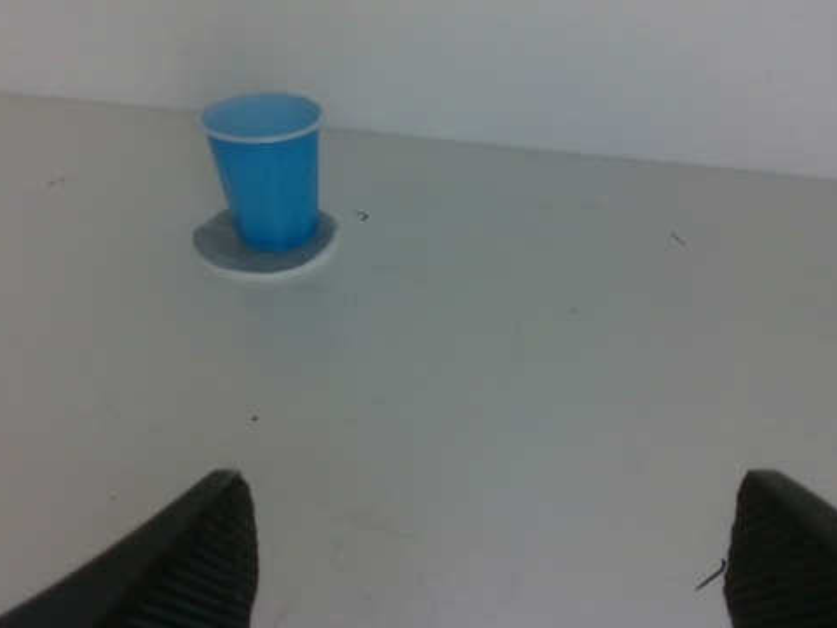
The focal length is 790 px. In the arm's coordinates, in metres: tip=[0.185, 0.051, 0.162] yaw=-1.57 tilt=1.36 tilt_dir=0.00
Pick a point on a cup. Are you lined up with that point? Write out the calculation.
Cup: pixel (258, 128)
Going straight down, the gripper lands: below the picture
Offset right in the picture ≈ -0.125 m
Offset up in the picture ≈ 0.372 m
Picture right, in the arm's axes = (cos(yaw), sin(yaw)) = (cos(-1.57), sin(-1.57)) = (0.001, -1.000)
Picture up, in the arm's axes = (-sin(yaw), cos(yaw)) = (1.000, 0.001)
Move = offset right × picture right + offset up × picture up = -0.125 × (0.001, -1.000) + 0.372 × (1.000, 0.001) = (0.372, 0.125) m
Target = tip + move = (0.185, 0.051) + (0.372, 0.125) = (0.557, 0.176) m
Length of the move = √(0.372² + 0.125²) = 0.392 m
Lined up (within 0.02 m)? 0.392 ≥ 0.02, so no
